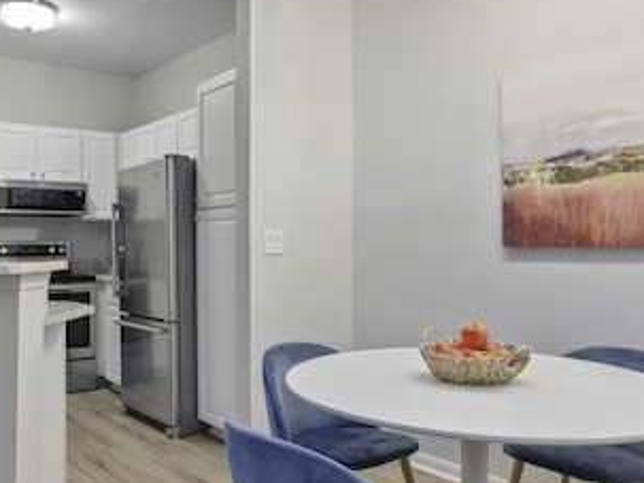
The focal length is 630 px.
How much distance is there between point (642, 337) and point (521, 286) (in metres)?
0.51

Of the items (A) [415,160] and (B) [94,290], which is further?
(B) [94,290]

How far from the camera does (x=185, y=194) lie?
3.77 m

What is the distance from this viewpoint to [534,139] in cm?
276

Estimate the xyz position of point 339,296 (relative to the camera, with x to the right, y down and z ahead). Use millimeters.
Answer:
(76, 305, 3473)

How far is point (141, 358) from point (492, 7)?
9.17 ft

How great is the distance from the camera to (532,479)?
2824 millimetres

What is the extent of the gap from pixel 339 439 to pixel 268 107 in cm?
172

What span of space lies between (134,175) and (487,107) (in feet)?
7.44

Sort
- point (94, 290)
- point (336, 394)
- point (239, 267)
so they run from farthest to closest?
1. point (94, 290)
2. point (239, 267)
3. point (336, 394)

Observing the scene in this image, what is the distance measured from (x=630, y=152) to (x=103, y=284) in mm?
3769

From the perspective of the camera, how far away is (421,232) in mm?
3197

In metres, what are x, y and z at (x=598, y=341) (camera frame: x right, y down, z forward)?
(1.06, 0.39, 2.60)

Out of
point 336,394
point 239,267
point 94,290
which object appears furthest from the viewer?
point 94,290

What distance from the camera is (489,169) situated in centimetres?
293

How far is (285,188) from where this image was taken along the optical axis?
324 centimetres

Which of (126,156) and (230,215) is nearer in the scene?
(230,215)

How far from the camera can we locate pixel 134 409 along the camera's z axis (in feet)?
13.1

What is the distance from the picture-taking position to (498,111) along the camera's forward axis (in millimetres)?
2899

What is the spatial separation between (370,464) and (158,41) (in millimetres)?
3696

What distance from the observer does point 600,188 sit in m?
2.57

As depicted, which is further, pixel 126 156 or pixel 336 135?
pixel 126 156

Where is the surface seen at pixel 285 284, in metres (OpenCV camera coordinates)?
(-0.20, 0.22, 3.24)
